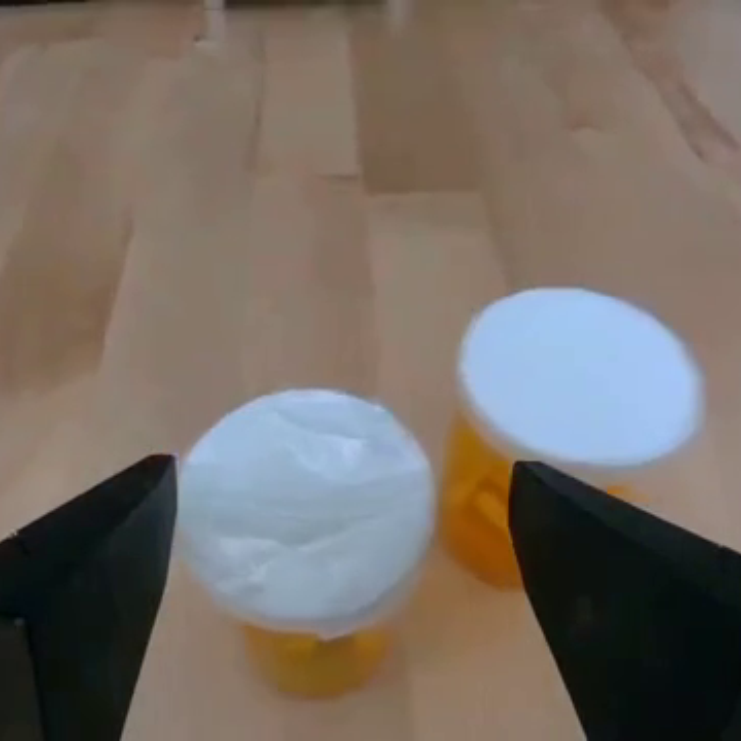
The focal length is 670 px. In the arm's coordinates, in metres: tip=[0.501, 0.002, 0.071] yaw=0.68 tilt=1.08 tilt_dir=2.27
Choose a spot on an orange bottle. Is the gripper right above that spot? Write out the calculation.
Orange bottle: at (309, 523)
Spot straight below the gripper: (345, 493)
Gap right in the image ~ -0.006 m
Gap up in the image ~ -0.006 m
Image right, in the arm's axes = (cos(yaw), sin(yaw)) = (cos(0.68), sin(0.68)) = (0.778, 0.629)
Image up, in the arm's axes = (-sin(yaw), cos(yaw)) = (-0.629, 0.778)
Move = gap right * image right + gap up * image up = -0.006 * (0.778, 0.629) + (-0.006) * (-0.629, 0.778) = (-0.001, -0.008) m
Target = tip + move = (0.501, 0.002) + (-0.001, -0.008) = (0.500, -0.006) m
Distance to move = sqrt((-0.001)**2 + (-0.008)**2) = 0.008 m
Lined up (within 0.02 m)? 0.008 < 0.02, so yes
